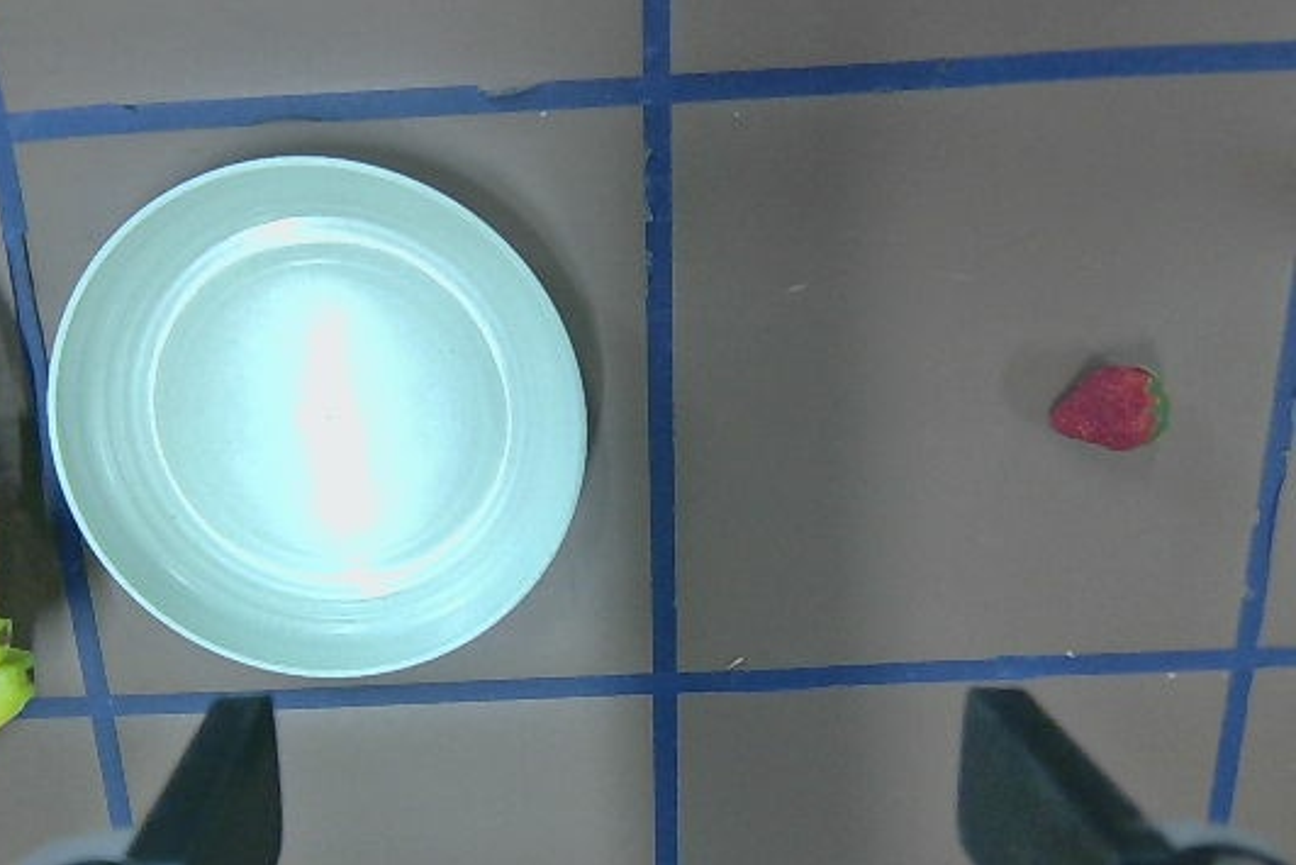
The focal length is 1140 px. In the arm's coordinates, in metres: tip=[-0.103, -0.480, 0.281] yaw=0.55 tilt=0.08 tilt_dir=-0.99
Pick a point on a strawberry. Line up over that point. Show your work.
Strawberry: pixel (1114, 405)
Going straight down, the gripper lands at: (580, 330)
Gap right in the image ≈ 0.192 m
Gap up in the image ≈ -0.025 m
Image right, in the arm's axes = (cos(yaw), sin(yaw)) = (cos(0.55), sin(0.55)) = (0.853, 0.523)
Image up, in the arm's axes = (-sin(yaw), cos(yaw)) = (-0.523, 0.853)
Move = gap right × image right + gap up × image up = 0.192 × (0.853, 0.523) + (-0.025) × (-0.523, 0.853) = (0.177, 0.079) m
Goal = tip + move = (-0.103, -0.480) + (0.177, 0.079) = (0.074, -0.401) m
Length of the move = √(0.177² + 0.079²) = 0.194 m
Lined up to begin with (within 0.02 m)? 0.194 ≥ 0.02, so no
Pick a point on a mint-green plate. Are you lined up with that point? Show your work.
Mint-green plate: pixel (317, 405)
Going straight down, the gripper lands at: (580, 330)
Gap right in the image ≈ -0.098 m
Gap up in the image ≈ -0.026 m
Image right, in the arm's axes = (cos(yaw), sin(yaw)) = (cos(0.55), sin(0.55)) = (0.853, 0.523)
Image up, in the arm's axes = (-sin(yaw), cos(yaw)) = (-0.523, 0.853)
Move = gap right × image right + gap up × image up = -0.098 × (0.853, 0.523) + (-0.026) × (-0.523, 0.853) = (-0.070, -0.073) m
Goal = tip + move = (-0.103, -0.480) + (-0.070, -0.073) = (-0.173, -0.553) m
Length of the move = √((-0.070)² + (-0.073)²) = 0.101 m
Lined up (within 0.02 m)? 0.101 ≥ 0.02, so no
